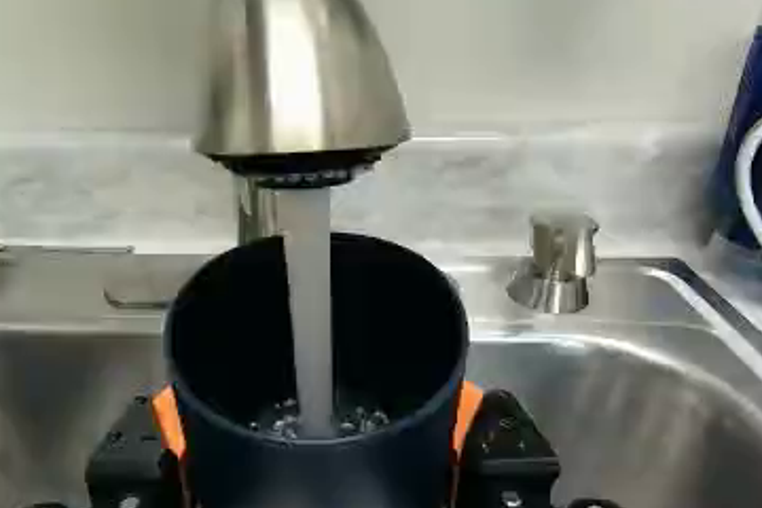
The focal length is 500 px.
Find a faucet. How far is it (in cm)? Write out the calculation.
Pixel: (547, 282)
Endpoints: (544, 312), (567, 213)
Apparent size = √((567 − 544)² + (312 − 213)²) = 102 px
True size ≈ 6.7 cm
Depth = focal length × true size ÷ apparent size = 500 × 6.7 ÷ 102 = 32.8 cm
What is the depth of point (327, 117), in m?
0.11
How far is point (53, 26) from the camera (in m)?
0.39
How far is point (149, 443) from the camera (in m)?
0.13
